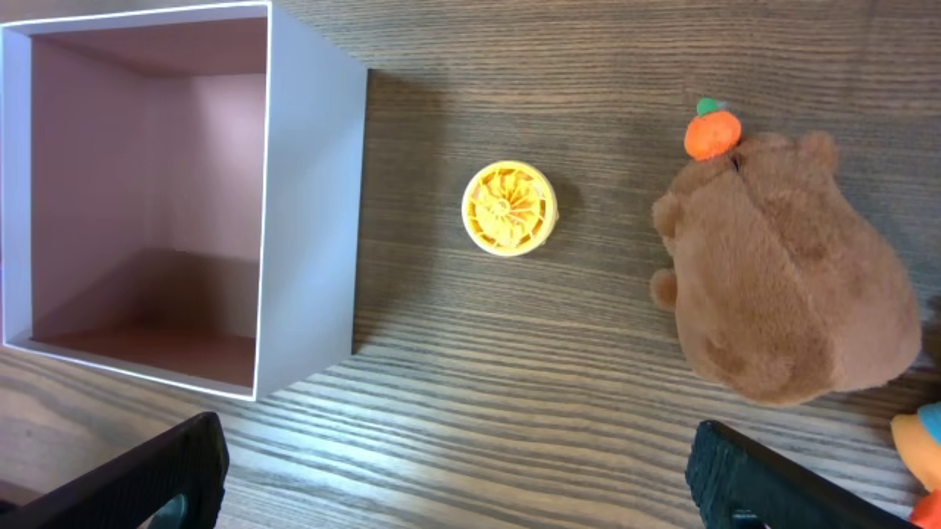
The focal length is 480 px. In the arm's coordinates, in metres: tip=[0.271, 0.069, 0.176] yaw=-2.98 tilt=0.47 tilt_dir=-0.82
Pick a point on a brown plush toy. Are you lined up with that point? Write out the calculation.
Brown plush toy: pixel (785, 288)
Spot straight below the gripper: (555, 309)
Error right in the image ≈ 0.087 m
Error up in the image ≈ 0.023 m
Image right, in the arm's axes = (cos(yaw), sin(yaw)) = (cos(-2.98), sin(-2.98)) = (-0.987, -0.161)
Image up, in the arm's axes = (-sin(yaw), cos(yaw)) = (0.161, -0.987)
Move = error right * image right + error up * image up = 0.087 * (-0.987, -0.161) + 0.023 * (0.161, -0.987) = (-0.082, -0.037) m
Goal = tip + move = (0.271, 0.069) + (-0.082, -0.037) = (0.189, 0.032) m
Distance to move = sqrt((-0.082)^2 + (-0.037)^2) = 0.090 m
Lined up (within 0.02 m)? 0.090 >= 0.02, so no
